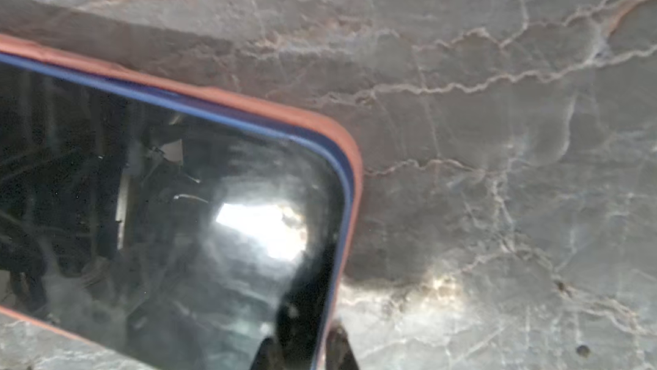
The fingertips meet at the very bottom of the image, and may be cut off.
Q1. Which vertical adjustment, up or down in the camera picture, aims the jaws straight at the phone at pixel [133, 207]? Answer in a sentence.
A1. Shift up.

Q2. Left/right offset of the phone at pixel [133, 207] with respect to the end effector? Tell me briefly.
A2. About 39 mm to the left.

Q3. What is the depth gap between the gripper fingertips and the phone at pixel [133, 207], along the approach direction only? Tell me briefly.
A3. Roughly 19 mm ahead of the tips.

